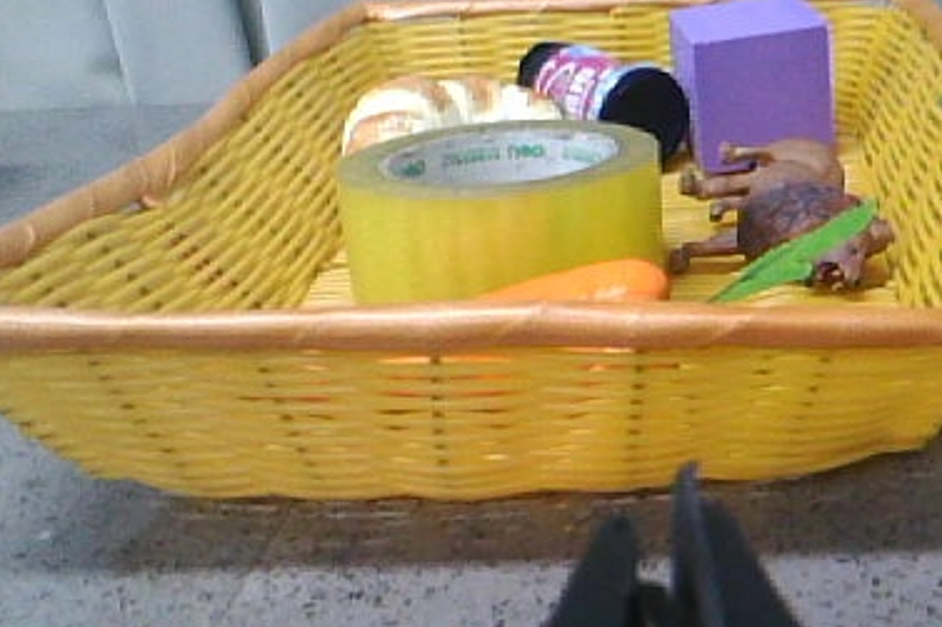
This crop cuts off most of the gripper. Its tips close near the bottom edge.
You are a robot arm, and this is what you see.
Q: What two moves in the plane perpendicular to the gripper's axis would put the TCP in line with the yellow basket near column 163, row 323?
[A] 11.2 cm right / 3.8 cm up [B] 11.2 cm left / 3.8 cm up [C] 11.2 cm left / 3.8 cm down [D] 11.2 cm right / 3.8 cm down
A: [C]
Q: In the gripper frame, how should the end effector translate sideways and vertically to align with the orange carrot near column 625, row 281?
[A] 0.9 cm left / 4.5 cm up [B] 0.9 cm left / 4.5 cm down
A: [B]
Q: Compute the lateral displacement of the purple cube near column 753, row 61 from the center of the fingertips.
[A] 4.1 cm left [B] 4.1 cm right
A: [B]
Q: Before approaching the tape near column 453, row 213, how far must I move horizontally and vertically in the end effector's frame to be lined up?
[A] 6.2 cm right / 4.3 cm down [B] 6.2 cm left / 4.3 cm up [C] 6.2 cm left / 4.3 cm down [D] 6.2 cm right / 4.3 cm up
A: [C]
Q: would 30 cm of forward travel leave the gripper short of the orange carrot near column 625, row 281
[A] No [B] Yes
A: [A]
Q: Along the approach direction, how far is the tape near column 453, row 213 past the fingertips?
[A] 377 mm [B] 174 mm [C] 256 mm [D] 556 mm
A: [C]
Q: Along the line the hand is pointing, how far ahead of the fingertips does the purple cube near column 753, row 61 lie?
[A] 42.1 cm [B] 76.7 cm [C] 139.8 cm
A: [A]
